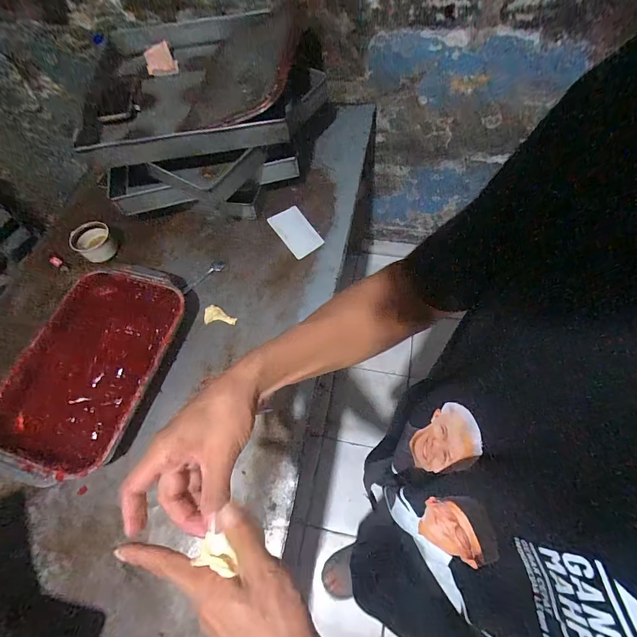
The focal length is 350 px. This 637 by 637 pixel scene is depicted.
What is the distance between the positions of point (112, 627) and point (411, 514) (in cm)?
55.6

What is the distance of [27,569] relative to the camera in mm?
572

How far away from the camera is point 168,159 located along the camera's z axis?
0.76 metres

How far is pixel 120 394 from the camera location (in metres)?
0.66

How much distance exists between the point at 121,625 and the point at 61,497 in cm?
23.9

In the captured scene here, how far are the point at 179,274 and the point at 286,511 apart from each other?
57.2 centimetres

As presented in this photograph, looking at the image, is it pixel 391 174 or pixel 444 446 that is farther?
pixel 391 174

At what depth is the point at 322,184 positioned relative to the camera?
0.96 meters

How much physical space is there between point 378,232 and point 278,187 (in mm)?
764

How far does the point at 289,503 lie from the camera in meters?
0.60

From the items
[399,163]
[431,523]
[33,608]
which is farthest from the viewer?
[399,163]

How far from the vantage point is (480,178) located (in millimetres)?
1202

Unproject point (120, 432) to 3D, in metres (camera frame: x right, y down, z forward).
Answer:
(-0.355, 0.204, 0.619)

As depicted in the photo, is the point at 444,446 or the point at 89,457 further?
the point at 89,457

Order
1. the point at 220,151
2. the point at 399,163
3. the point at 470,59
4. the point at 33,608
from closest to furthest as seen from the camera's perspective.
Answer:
1. the point at 33,608
2. the point at 220,151
3. the point at 470,59
4. the point at 399,163

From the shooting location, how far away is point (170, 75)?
945mm

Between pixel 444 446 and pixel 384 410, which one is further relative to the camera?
pixel 384 410

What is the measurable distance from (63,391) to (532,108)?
4.700 feet

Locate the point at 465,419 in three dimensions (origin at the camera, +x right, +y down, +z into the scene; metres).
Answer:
(0.121, 0.083, 0.283)

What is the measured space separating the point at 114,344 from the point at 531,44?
1.23 m

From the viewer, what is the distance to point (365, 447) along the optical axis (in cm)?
132.3

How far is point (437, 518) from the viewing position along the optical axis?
0.29 metres

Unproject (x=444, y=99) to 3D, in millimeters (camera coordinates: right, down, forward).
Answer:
(374, -651, 1026)
